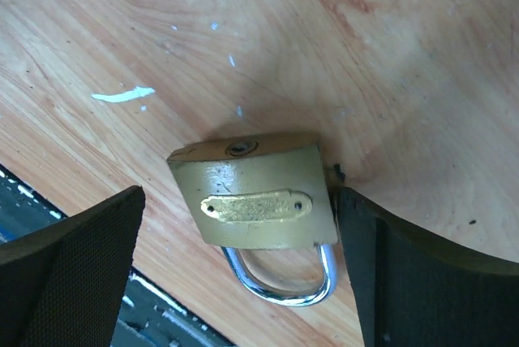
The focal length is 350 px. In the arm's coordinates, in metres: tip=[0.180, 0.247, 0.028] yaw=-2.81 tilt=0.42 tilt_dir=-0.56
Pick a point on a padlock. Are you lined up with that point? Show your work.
Padlock: pixel (249, 180)
Spot straight below the gripper: (240, 195)
Offset right in the picture ≈ 0.006 m
Offset up in the picture ≈ 0.013 m
Picture right, in the arm's axes = (cos(yaw), sin(yaw)) = (cos(-2.81), sin(-2.81)) = (-0.946, -0.326)
Picture up, in the arm's axes = (-sin(yaw), cos(yaw)) = (0.326, -0.946)
Move = offset right · picture right + offset up · picture up = 0.006 · (-0.946, -0.326) + 0.013 · (0.326, -0.946) = (-0.001, -0.014) m
Target = tip + move = (0.180, 0.247) + (-0.001, -0.014) = (0.179, 0.233) m
Distance to move = √((-0.001)² + (-0.014)²) = 0.014 m
Lined up (within 0.02 m)? 0.014 < 0.02, so yes
